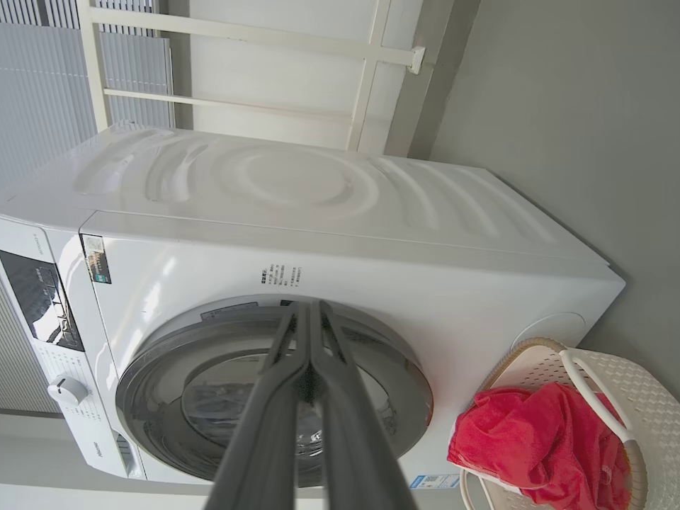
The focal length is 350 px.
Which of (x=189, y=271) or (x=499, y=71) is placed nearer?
(x=189, y=271)

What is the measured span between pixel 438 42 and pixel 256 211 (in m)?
0.87

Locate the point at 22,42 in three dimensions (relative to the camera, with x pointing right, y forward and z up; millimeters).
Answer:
(-943, 931, 643)

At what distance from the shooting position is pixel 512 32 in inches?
33.02

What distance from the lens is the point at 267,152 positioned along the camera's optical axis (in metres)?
0.70

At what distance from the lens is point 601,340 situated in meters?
0.53

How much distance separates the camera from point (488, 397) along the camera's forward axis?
0.51 meters

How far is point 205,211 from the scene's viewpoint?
1.458 feet

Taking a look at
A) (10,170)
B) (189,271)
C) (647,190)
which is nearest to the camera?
(189,271)

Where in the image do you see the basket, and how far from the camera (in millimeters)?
[666, 439], 349 millimeters

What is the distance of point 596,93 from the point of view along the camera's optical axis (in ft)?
1.97

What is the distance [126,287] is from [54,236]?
0.10m

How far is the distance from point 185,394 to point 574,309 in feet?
1.89

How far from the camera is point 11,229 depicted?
1.145ft

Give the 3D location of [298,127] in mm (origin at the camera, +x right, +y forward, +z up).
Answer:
(-157, 1289, 464)

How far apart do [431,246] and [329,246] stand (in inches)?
5.41

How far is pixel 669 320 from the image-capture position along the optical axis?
0.45 m

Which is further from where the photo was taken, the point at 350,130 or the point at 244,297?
the point at 350,130
